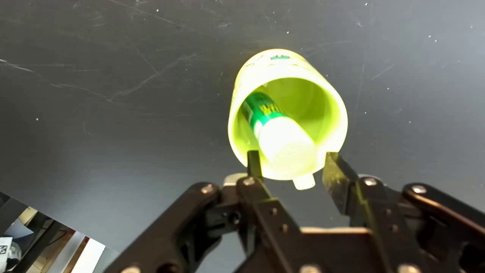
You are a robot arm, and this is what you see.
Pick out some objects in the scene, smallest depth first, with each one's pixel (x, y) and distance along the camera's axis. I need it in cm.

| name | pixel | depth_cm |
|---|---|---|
| green white glue stick | [290, 151] | 17.6 |
| yellow cup | [301, 91] | 27.8 |

